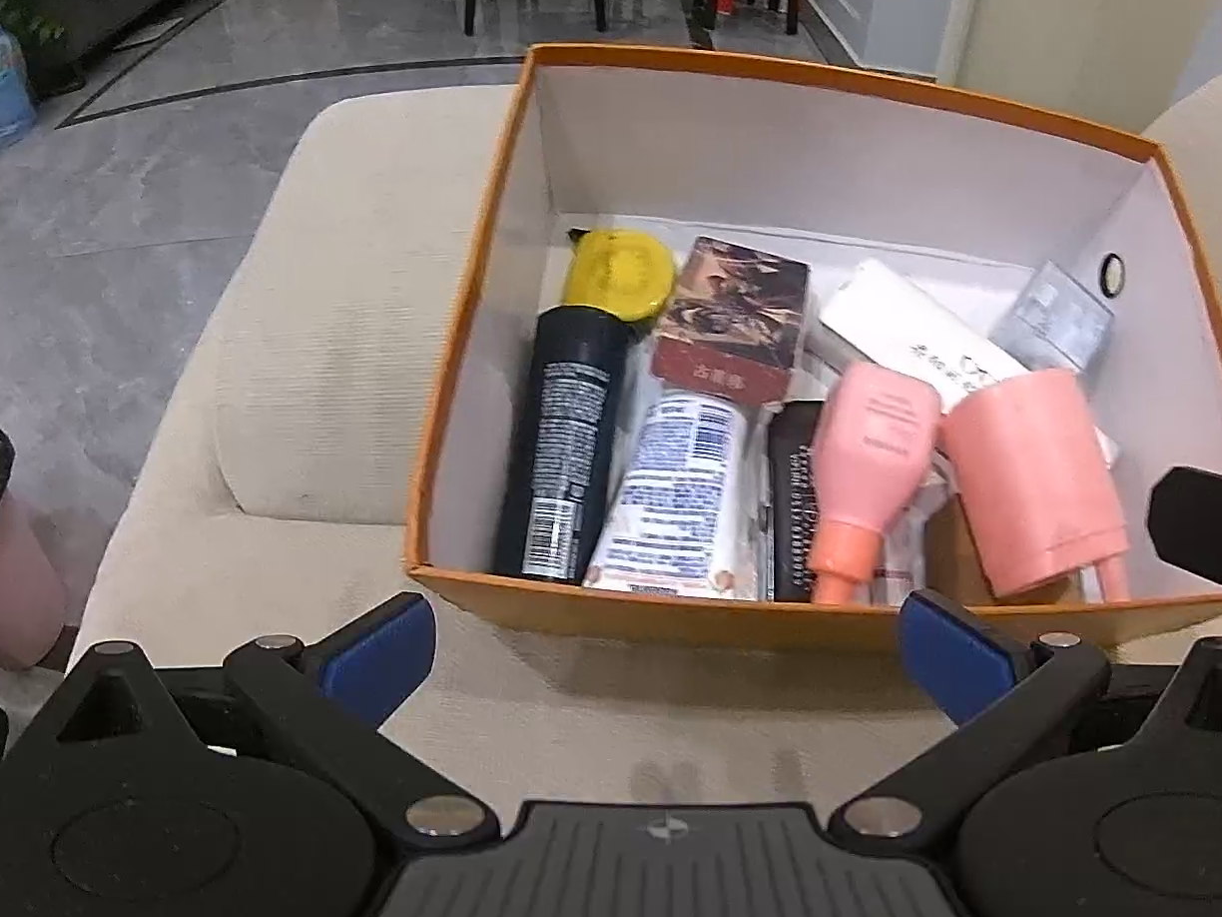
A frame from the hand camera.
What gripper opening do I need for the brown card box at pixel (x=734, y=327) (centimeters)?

6.1 centimeters

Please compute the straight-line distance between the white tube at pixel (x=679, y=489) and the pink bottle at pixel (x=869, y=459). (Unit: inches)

3.1 inches

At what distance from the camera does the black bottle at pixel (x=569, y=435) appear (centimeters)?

32.3 centimeters

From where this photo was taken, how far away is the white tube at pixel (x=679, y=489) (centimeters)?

30.8 centimeters

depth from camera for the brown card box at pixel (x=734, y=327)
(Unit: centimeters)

32.9 centimeters

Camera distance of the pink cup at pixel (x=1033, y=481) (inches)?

10.1 inches

